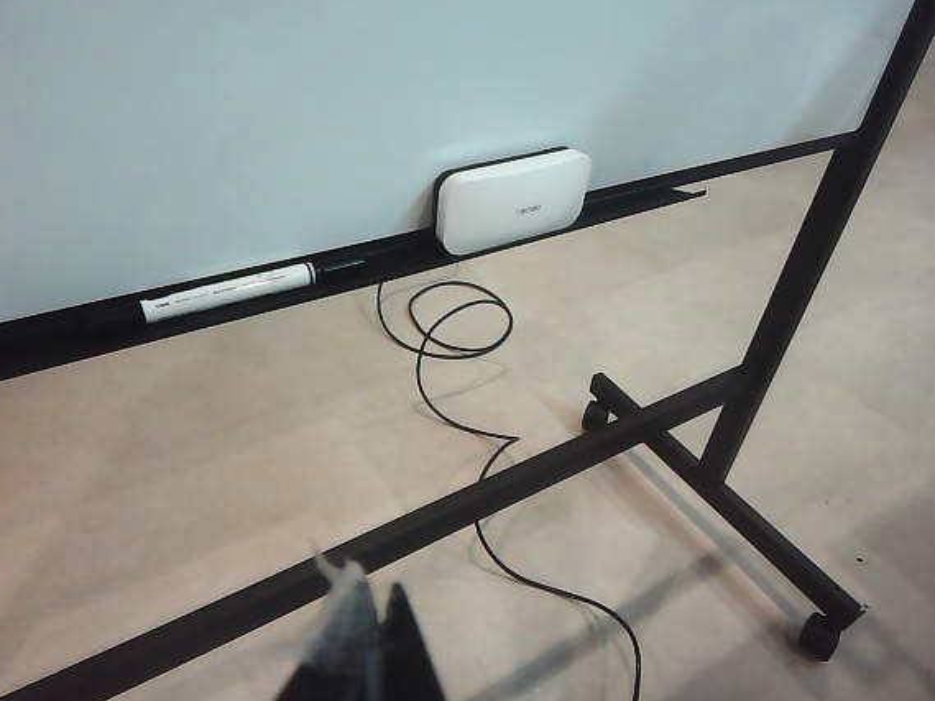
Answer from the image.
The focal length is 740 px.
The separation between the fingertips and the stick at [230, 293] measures 39.6 centimeters.
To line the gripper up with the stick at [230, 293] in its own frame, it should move 13.0 centimeters to the left and 13.6 centimeters down.
